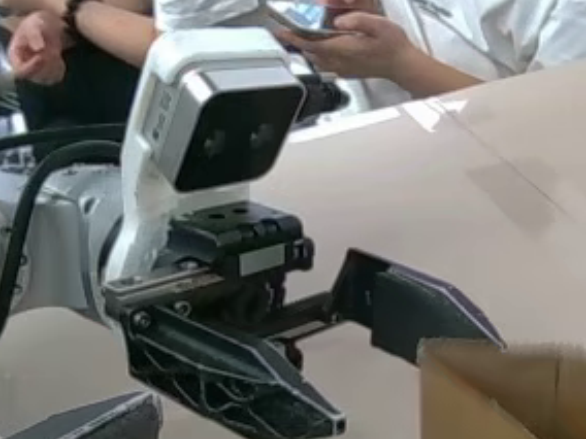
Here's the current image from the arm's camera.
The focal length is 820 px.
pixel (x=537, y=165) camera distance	56.7 centimeters
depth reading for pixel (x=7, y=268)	31.6 centimeters
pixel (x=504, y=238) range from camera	50.2 centimeters
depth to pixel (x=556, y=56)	90.4 centimeters
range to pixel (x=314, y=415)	21.8 centimeters
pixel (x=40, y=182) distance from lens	31.5 centimeters
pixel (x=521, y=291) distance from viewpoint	45.3 centimeters
